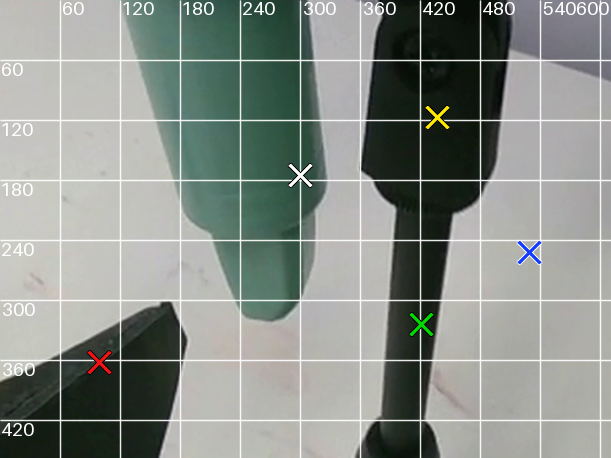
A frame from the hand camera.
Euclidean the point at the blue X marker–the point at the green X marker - 312 mm
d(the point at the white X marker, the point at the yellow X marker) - 31 mm
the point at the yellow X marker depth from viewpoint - 137 mm
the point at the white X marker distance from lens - 155 mm
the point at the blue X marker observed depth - 469 mm
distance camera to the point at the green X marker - 178 mm
